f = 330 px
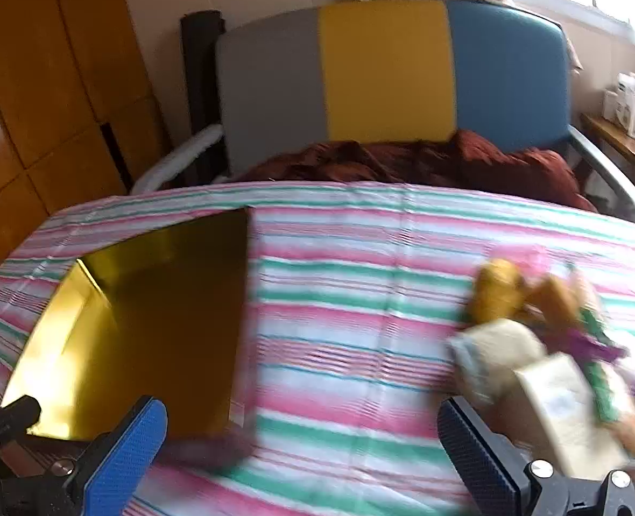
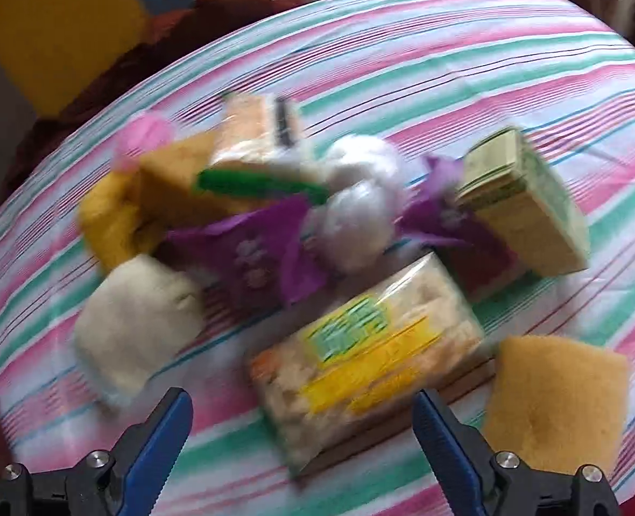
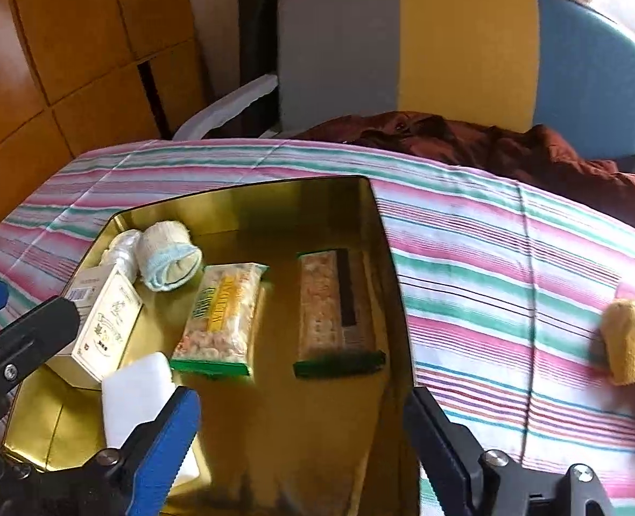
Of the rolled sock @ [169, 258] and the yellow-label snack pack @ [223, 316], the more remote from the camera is the rolled sock.
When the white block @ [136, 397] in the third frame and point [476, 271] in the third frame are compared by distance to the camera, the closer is the white block @ [136, 397] in the third frame.
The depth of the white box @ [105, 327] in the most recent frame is 22.1 cm.
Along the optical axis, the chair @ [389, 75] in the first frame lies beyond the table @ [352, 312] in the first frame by 53.3 cm.
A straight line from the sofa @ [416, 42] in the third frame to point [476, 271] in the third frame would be 76.5 cm long.
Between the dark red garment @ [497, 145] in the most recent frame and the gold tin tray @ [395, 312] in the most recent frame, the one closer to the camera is the gold tin tray.
